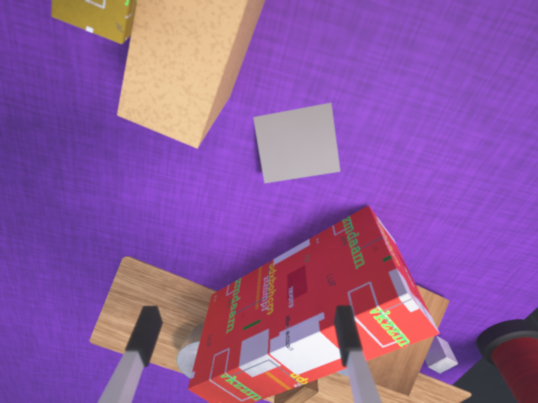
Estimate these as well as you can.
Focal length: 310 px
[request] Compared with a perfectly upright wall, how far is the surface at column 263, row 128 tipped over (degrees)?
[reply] 68
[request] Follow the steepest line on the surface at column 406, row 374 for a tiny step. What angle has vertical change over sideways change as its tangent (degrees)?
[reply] 32
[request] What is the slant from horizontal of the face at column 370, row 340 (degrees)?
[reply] 0
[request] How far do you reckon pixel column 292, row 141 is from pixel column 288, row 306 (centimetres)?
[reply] 16.7
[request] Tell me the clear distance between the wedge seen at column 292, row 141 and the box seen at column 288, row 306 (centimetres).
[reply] 6.7
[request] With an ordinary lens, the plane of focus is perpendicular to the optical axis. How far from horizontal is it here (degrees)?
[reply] 32
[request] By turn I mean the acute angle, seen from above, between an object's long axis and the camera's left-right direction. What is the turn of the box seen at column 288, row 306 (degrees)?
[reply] 39
